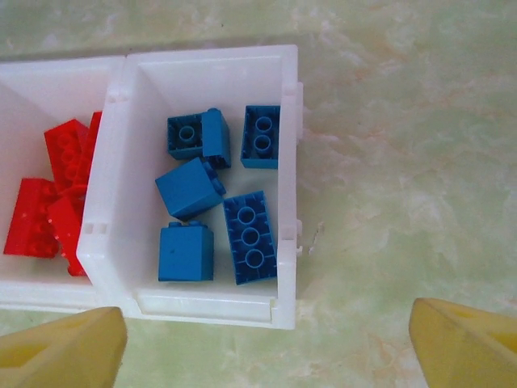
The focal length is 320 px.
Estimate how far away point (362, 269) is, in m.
0.24
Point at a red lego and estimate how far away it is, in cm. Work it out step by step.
Position in the image: (31, 234)
Endpoints: (30, 255), (37, 179)
Span in pixels = √((37 − 30)² + (255 − 179)²) = 76 px
Real span ≈ 6.2 cm
Distance = focal length × real span / span in pixels = 320 × 6.2 / 76 = 26.1 cm
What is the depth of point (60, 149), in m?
0.27
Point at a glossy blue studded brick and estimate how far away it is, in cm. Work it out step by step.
Position in the image: (191, 189)
Endpoints: (165, 203), (216, 175)
Span in pixels = √((216 − 165)² + (203 − 175)²) = 58 px
Real span ≈ 4.3 cm
Distance = focal length × real span / span in pixels = 320 × 4.3 / 58 = 23.7 cm
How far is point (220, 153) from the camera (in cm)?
24.0
